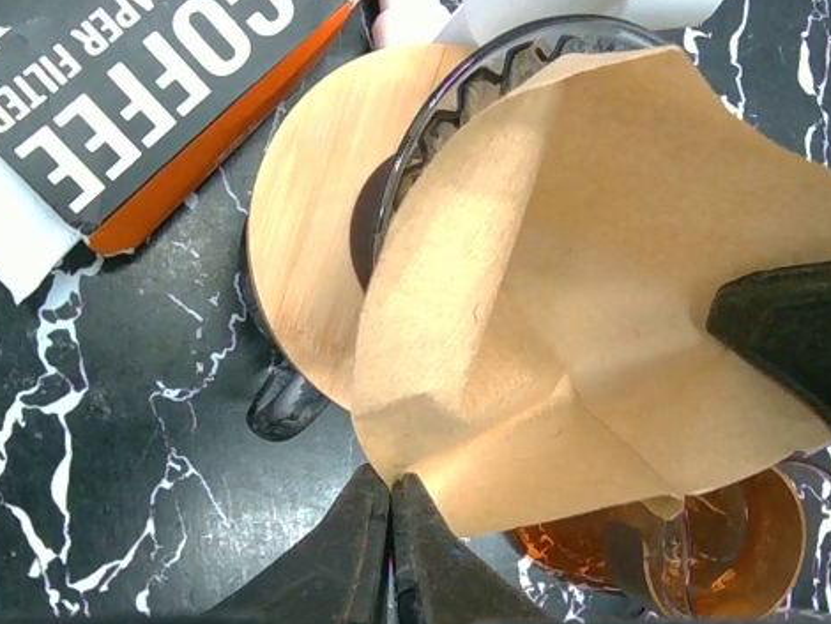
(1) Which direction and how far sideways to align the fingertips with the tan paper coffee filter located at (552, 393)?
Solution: Right 0.034 meters
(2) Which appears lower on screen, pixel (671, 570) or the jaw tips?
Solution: Pixel (671, 570)
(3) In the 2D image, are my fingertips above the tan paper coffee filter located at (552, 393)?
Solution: No
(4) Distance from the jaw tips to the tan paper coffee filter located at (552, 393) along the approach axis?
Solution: Approx. 0.019 meters
